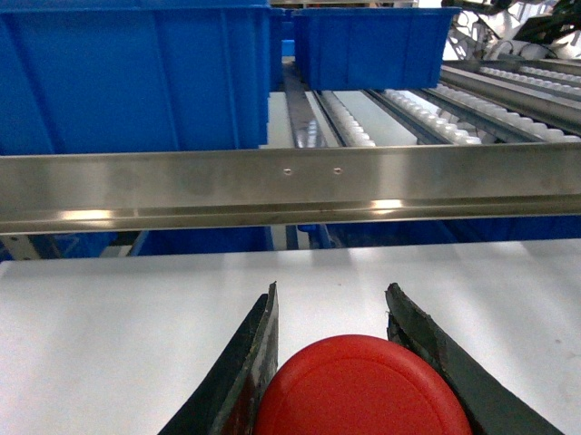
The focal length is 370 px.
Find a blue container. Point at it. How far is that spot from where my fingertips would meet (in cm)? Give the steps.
Where the fingertips would meet: pixel (330, 308), depth ≈ 10.0 cm
Blue container: pixel (329, 63), depth ≈ 84.7 cm
Ahead = object depth - fingertip depth = 84.7 - 10.0 = 74.7 cm
Right of the fingertips ≈ 6.5 cm
Down from the fingertips ≈ -39.8 cm
Distance = √(ahead² + right² + down²) = √(74.7² + 6.5² + (-39.8)²) = 84.9 cm
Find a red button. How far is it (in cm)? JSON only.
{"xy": [349, 384], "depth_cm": 6.6}
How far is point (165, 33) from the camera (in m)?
0.35
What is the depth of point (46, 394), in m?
0.38
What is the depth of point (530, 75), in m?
1.21
